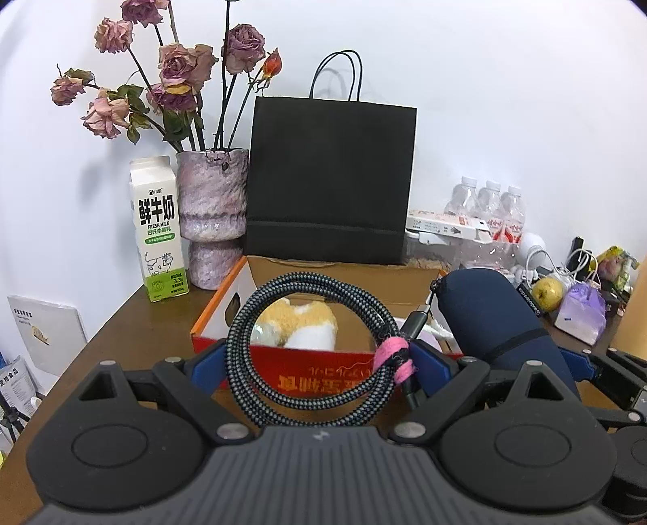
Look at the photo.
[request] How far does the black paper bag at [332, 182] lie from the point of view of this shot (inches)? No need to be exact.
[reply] approximately 18 inches
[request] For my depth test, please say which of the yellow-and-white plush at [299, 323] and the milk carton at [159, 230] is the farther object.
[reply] the milk carton
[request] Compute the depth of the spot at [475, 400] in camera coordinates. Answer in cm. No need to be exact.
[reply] approximately 8 centimeters
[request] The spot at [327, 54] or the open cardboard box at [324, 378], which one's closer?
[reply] the open cardboard box at [324, 378]
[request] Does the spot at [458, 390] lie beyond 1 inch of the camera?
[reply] yes
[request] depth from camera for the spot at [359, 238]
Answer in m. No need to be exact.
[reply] approximately 0.48 meters
